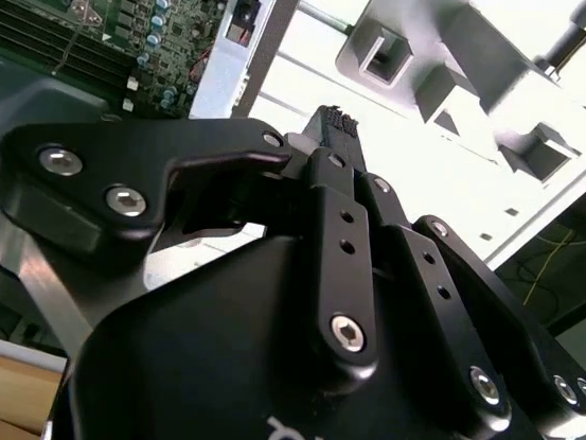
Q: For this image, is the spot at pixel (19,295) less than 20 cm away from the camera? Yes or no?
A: yes
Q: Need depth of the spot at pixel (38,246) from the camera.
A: It's about 7.4 cm away.
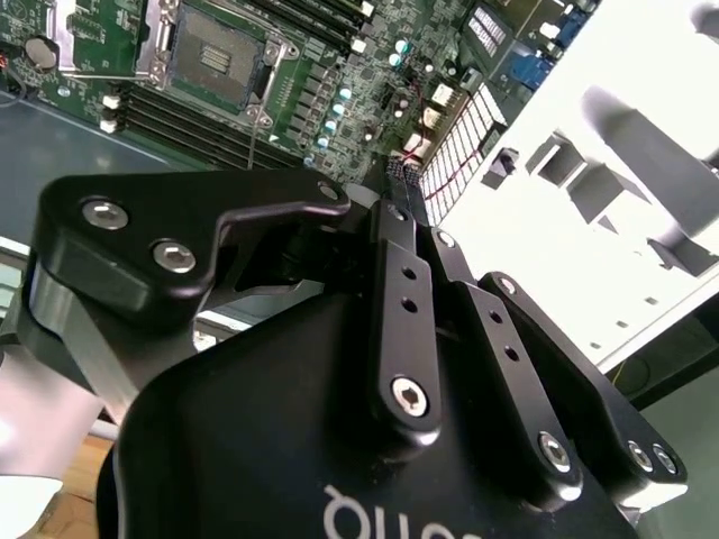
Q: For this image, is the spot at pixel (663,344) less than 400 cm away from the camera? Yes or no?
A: yes
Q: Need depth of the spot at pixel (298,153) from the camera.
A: It's about 35.2 cm away.
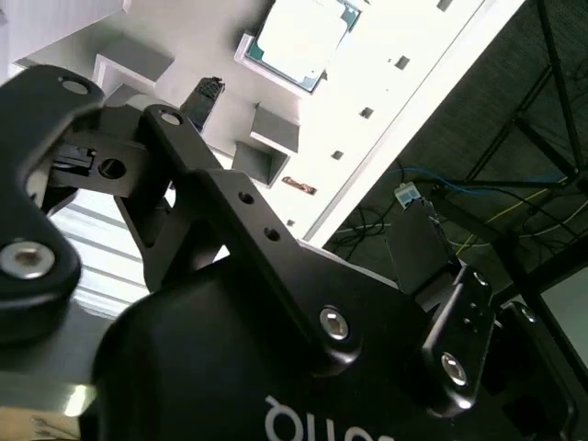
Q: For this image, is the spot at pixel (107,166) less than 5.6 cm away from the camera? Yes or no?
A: no
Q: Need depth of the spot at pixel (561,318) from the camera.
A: It's about 106.6 cm away.
